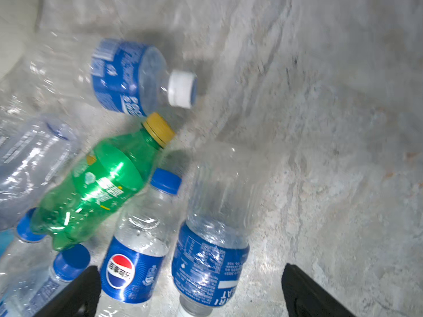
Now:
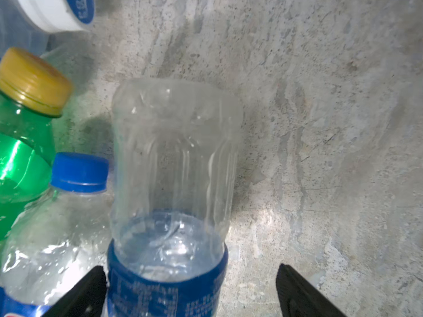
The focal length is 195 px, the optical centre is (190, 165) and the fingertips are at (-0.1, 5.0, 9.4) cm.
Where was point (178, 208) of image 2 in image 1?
[228, 211]
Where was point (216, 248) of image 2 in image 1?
[245, 239]
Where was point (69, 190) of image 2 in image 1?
[159, 190]
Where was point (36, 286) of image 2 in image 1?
[138, 240]
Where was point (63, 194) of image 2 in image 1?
[155, 191]
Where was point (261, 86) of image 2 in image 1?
[280, 152]
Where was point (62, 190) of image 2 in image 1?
[155, 189]
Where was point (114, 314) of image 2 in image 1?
[183, 263]
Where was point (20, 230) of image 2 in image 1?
[130, 207]
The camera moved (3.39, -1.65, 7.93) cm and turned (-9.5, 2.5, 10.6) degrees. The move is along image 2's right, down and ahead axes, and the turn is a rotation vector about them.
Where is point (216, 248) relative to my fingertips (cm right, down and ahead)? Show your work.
Match in image 1: (245, 239)
Lens distortion: small
With the camera's turn undone = (245, 239) rotated by (9.5, -2.5, -10.6) degrees = (243, 194)
Parallax in y = 194 − 248 = -54 px
Pixels from centre = 194 − 165 = 29 px
Depth = (focal length × move down − pixels from centre × move ahead) ÷ parallax = (195 × (-1.65) − 29 × 7.93) ÷ (-54) = (-321.75 − 229.97) ÷ (-54) = -551.72 ÷ (-54) = 10.2 cm
Right of the camera ≈ 1.4 cm
Down from the camera ≈ 4.1 cm
From the fingertips = (right, down, depth) − fingertips = (1.4, 4.1, 10.2) − (-0.1, 5.0, 9.4) = (1.5, -0.9, 0.8) cm
Between the fingers? maybe
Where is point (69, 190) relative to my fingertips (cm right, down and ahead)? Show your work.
Match in image 1: (159, 190)
Lens distortion: small
With the camera's turn undone = (159, 190) rotated by (9.5, -2.5, -10.6) degrees = (153, 164)
Parallax in x = 153 − 69 = 84 px
Pixels from centre = 153 − 190 = -37 px
Depth = (focal length × move right − pixels from centre × move ahead) ÷ parallax = (195 × 3.39 − (-37) × 7.93) ÷ 84 = (661.05 − (-293.41)) ÷ 84 = 954.46 ÷ 84 = 11.4 cm
Right of the camera = (x − centre x) × depth ÷ focal length = (69 − 190) × 11.4 ÷ 195 = -7.1 cm
Down from the camera = (y − centre y) × depth ÷ focal length = (190 − 165) × 11.4 ÷ 195 = 1.5 cm
From the fingertips = (right, down, depth) − fingertips = (-7.1, 1.5, 11.4) − (-0.1, 5.0, 9.4) = (-7.0, -3.5, 2.0) cm
Between the fingers? no
